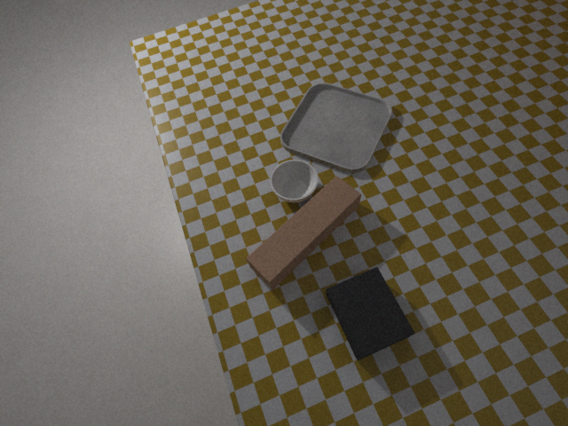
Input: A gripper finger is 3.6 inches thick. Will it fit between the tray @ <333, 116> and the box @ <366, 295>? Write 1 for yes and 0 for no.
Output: 1
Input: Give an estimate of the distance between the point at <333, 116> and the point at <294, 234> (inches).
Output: 11.2 inches.
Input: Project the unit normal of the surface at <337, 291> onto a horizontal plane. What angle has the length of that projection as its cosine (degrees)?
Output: 90 degrees.
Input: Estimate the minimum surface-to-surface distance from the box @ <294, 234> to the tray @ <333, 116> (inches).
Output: 1.5 inches.
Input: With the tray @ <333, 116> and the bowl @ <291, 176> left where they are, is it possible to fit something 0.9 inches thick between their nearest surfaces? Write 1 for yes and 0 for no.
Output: 1
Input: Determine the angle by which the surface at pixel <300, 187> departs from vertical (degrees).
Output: 90 degrees.
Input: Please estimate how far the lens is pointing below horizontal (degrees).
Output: 62 degrees.
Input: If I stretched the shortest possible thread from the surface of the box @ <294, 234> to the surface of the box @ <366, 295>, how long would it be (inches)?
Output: 2.5 inches.
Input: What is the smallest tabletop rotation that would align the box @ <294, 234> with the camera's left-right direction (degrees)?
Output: 44 degrees.
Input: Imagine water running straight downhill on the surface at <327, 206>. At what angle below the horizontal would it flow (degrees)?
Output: 0 degrees.
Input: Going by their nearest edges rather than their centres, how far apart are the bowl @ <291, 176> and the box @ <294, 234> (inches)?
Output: 0.4 inches.
